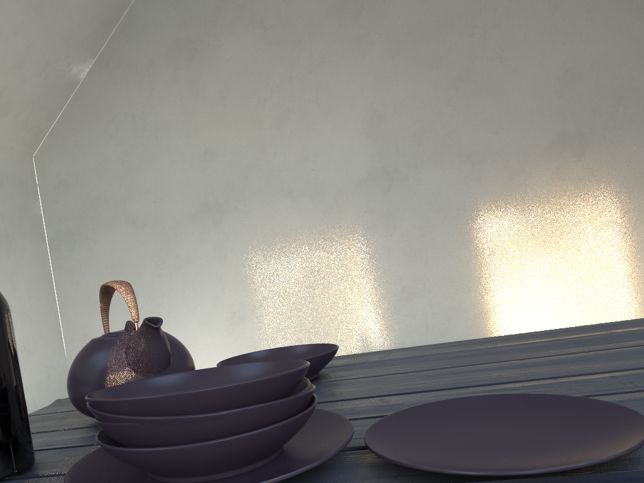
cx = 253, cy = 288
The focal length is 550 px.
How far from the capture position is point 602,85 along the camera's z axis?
3.70 meters

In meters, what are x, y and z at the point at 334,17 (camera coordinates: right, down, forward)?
(0.62, -2.00, 4.06)

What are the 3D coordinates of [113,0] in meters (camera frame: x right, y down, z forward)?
(-1.05, -2.21, 4.22)

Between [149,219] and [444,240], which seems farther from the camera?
[149,219]

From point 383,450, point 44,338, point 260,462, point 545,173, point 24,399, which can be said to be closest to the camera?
point 383,450

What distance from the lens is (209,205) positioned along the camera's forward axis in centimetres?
433

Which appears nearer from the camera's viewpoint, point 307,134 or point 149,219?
point 307,134

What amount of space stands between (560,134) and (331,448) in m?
4.03

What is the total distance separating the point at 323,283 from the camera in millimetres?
4151

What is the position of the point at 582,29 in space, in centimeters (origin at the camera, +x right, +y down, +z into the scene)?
(224, -174, 371)

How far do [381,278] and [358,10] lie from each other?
6.45ft

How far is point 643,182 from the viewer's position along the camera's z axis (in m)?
3.66

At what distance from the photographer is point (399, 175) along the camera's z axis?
4.00 m

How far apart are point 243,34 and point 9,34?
1.67 metres

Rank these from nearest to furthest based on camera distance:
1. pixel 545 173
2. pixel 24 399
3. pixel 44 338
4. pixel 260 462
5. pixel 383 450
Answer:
pixel 383 450 < pixel 260 462 < pixel 24 399 < pixel 545 173 < pixel 44 338

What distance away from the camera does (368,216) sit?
406cm

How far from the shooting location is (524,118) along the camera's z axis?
12.5ft

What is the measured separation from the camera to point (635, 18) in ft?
11.9

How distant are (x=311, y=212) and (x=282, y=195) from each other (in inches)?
10.4

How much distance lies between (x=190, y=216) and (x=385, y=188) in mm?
1513

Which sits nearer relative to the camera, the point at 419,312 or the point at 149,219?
the point at 419,312

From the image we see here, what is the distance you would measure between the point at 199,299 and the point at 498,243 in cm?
225

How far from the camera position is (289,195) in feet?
13.7
